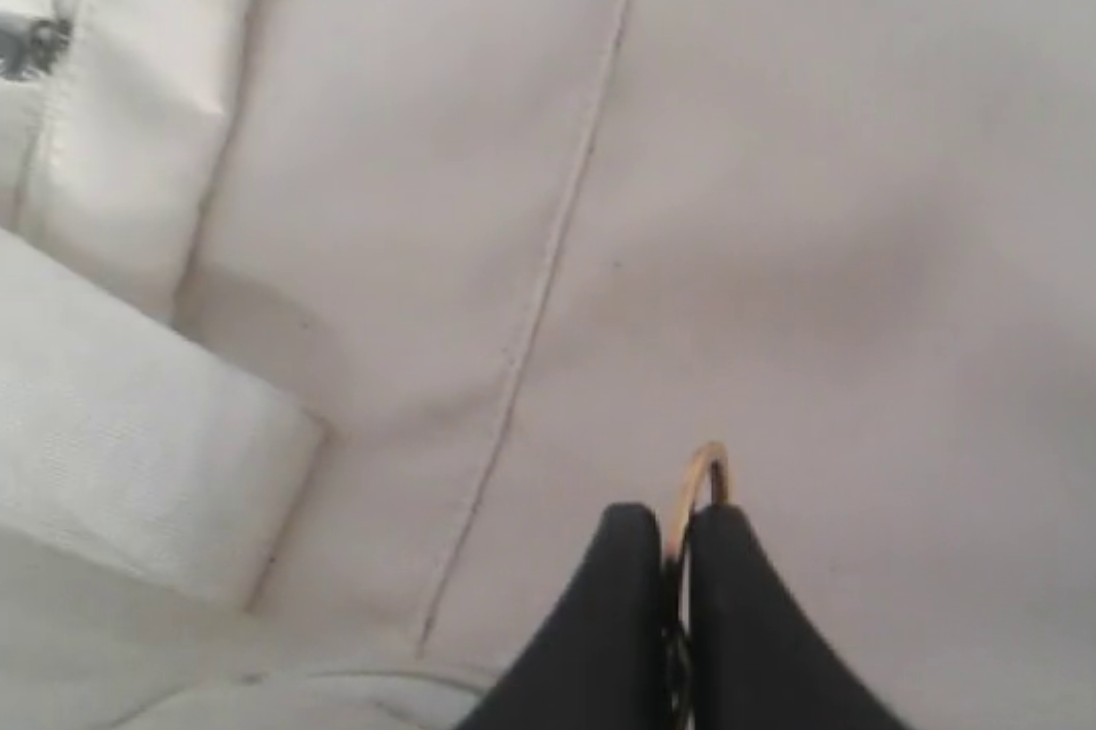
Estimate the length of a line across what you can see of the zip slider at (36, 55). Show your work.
Physical span ≈ 1.2 cm
Edge pixels: (36, 19), (36, 79)
Apparent span = 79 − 19 = 60 px
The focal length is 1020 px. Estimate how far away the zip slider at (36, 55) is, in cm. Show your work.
Distance = focal length × physical span / apparent span = 1020 × 1.2 / 60 = 20.4 cm
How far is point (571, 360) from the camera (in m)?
0.199
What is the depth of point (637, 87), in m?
0.206
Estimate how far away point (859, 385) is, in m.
0.196
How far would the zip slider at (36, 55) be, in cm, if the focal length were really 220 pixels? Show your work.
Distance = focal length × physical span / apparent span = 220 × 1.2 / 60 = 4.4 cm
